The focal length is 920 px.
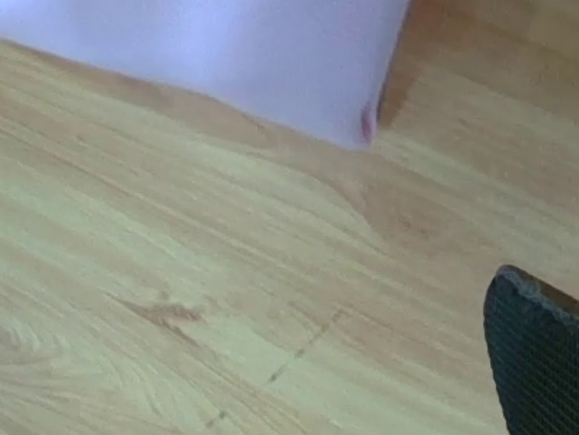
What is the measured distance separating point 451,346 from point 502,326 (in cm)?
7.1

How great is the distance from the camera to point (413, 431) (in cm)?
23.0

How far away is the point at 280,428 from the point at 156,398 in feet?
0.126

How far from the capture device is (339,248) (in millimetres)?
214

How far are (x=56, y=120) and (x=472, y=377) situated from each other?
0.389 ft

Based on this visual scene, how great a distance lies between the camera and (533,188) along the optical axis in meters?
0.189

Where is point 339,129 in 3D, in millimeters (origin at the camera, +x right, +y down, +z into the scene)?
(10, -18, 184)

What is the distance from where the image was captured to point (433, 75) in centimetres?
18.6

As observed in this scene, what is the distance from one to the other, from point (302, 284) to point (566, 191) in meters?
0.067

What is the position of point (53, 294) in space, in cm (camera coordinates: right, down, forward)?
(-6.7, 2.2, 25.9)

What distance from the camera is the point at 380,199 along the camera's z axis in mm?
204

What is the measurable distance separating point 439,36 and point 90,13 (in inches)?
2.70

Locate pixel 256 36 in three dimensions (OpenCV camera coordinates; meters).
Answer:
(-0.006, -0.033, 0.167)

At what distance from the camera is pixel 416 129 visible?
19.3cm

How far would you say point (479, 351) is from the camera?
0.695 ft

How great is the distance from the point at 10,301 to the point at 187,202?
76mm

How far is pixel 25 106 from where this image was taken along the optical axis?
232 mm

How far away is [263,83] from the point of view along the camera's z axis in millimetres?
175
